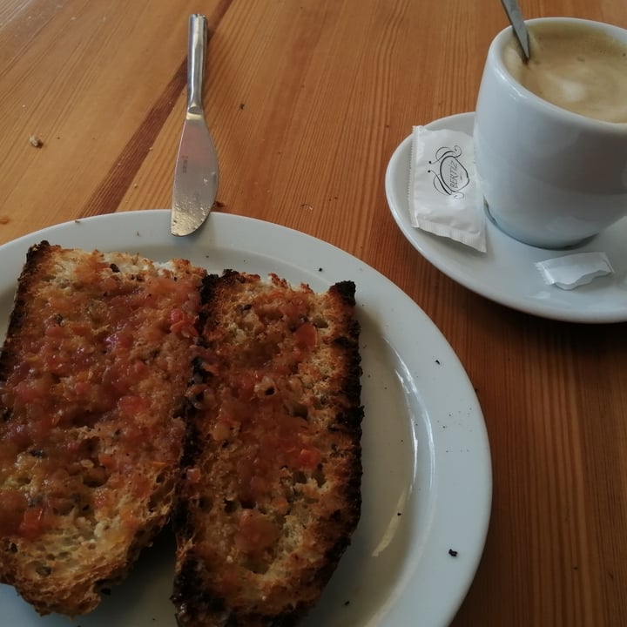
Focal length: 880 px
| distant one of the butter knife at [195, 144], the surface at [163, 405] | The butter knife at [195, 144] |
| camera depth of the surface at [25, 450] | 0.456 m |
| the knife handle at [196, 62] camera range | 0.661 m |
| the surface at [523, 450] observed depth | 0.491 m |
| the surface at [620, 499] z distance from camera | 0.476 m |
